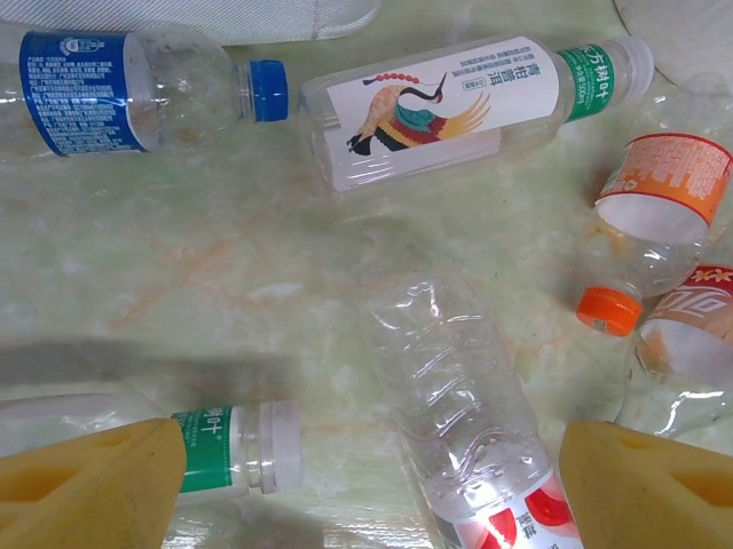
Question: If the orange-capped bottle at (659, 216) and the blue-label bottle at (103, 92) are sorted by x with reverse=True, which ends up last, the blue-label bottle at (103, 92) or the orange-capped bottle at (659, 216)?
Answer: The blue-label bottle.

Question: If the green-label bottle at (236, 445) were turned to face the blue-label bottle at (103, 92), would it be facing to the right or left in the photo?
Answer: Left.

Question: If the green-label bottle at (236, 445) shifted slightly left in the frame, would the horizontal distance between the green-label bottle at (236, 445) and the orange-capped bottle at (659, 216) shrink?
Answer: No.

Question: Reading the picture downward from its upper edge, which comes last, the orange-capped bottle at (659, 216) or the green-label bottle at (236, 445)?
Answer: The green-label bottle.

